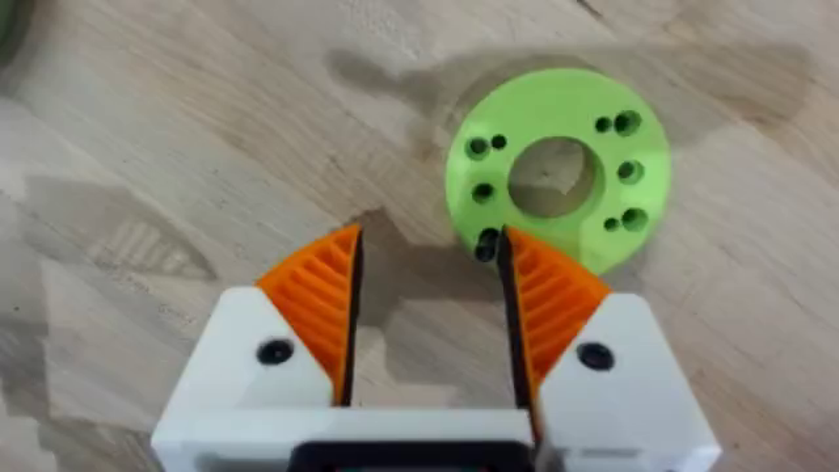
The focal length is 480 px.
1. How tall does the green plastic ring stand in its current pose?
Approximately 0.022 metres.
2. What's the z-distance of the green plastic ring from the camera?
Approximately 0.184 metres.
